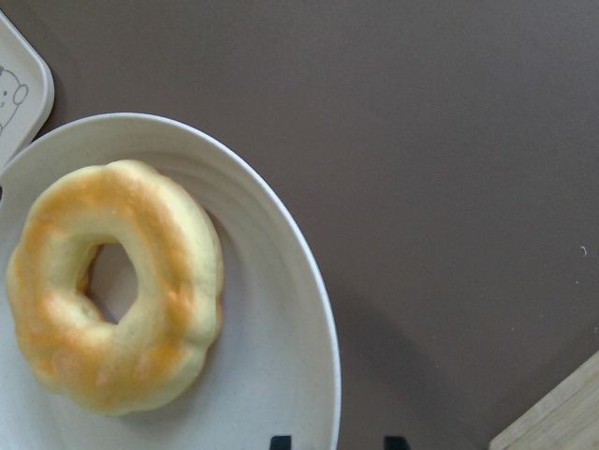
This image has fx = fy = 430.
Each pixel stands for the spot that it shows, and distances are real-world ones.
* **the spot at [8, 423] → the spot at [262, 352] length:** 137 mm
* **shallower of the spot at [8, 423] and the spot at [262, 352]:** the spot at [262, 352]
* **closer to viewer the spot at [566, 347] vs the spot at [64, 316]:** the spot at [64, 316]
